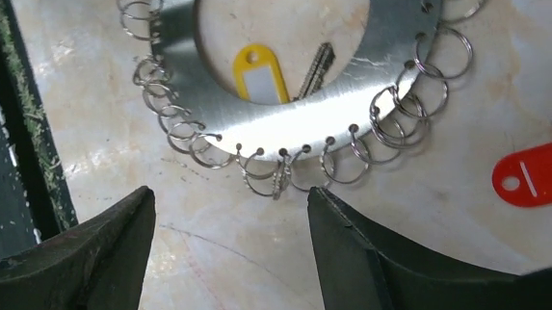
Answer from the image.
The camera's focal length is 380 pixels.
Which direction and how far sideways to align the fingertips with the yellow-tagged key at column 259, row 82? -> About 1.2 cm to the right, I think.
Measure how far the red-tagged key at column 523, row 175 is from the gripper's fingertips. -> It's 11.3 cm.
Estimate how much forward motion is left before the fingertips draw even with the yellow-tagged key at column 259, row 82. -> About 6.1 cm.
